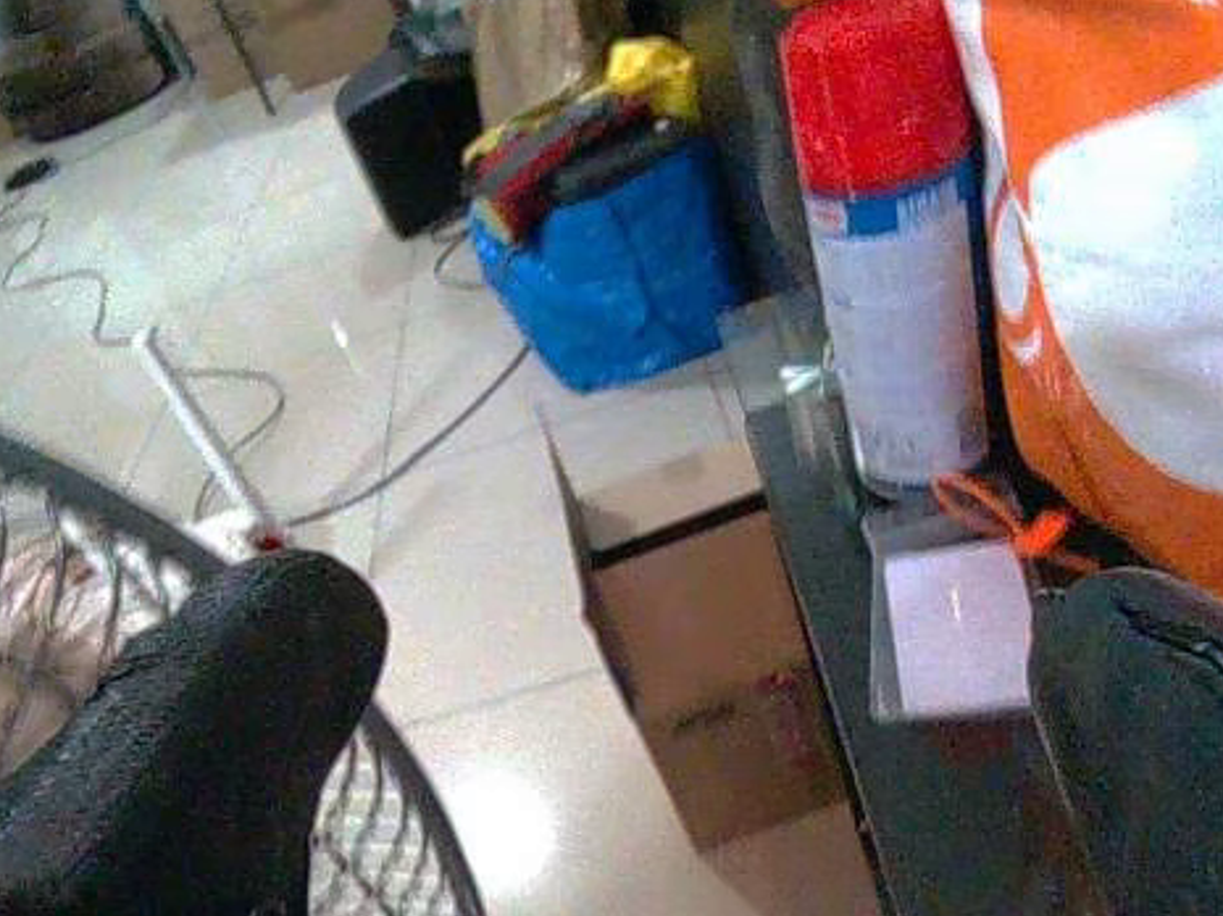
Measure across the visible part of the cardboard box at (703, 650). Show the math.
Actual span ≈ 35.1 cm
Endpoints: (649, 471), (757, 829)
Span in pixels = √((757 − 649)² + (829 − 471)²) = 374 px
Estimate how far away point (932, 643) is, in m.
0.414
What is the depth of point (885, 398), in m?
0.433
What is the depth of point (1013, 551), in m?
0.434
